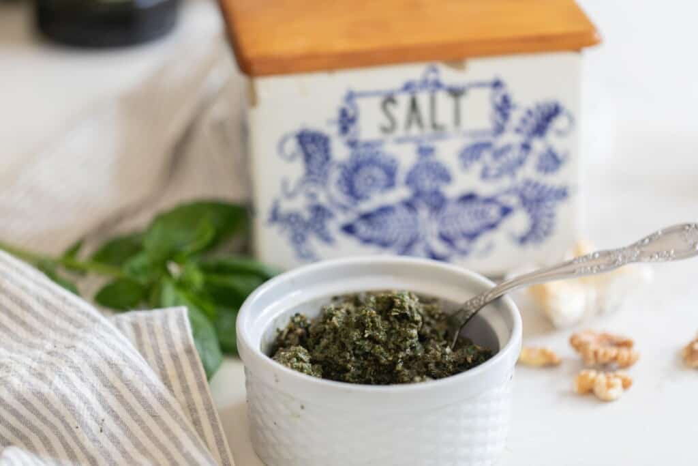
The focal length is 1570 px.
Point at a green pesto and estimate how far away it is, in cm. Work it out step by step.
Location: (375, 342)
Edges: (277, 340), (491, 352)
Size in the image = √((491 - 277)² + (352 - 340)²) = 214 px
Real size ≈ 7.0 cm
Depth = focal length · real size / size in the image = 1570 · 7.0 / 214 = 51.4 cm
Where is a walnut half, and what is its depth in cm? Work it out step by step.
Location: (604, 348)
Edges: (570, 341), (639, 356)
Size in the image = √((639 - 570)² + (356 - 341)²) = 71 px
Real size ≈ 2.6 cm
Depth = focal length · real size / size in the image = 1570 · 2.6 / 71 = 57.5 cm
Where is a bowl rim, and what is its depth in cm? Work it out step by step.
Location: (403, 389)
Edges: (236, 326), (521, 337)
Size in the image = √((521 - 236)² + (337 - 326)²) = 285 px
Real size ≈ 9.1 cm
Depth = focal length · real size / size in the image = 1570 · 9.1 / 285 = 50.1 cm
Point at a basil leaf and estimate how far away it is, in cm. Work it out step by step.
Location: (193, 228)
Edges: (144, 243), (245, 213)
Size in the image = √((245 - 144)² + (243 - 213)²) = 105 px
Real size ≈ 4.3 cm
Depth = focal length · real size / size in the image = 1570 · 4.3 / 105 = 64.3 cm
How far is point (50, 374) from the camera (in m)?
0.52
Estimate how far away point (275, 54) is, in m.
0.59
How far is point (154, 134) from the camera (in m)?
0.73
